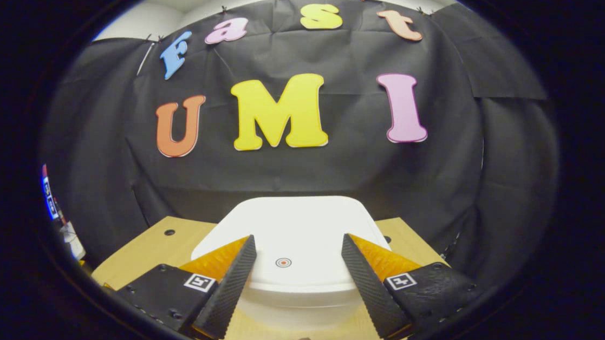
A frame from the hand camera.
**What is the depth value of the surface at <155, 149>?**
61.0 cm

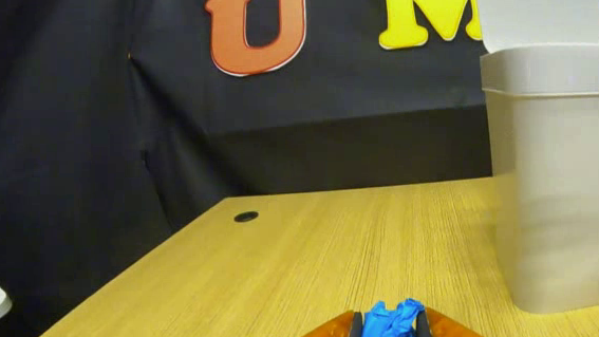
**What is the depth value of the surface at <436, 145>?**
68.5 cm

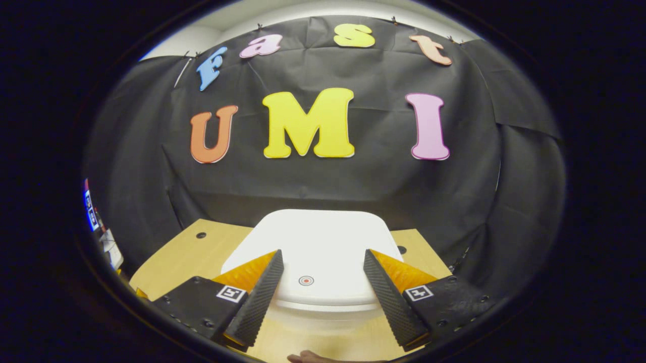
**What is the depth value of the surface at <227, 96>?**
52.6 cm

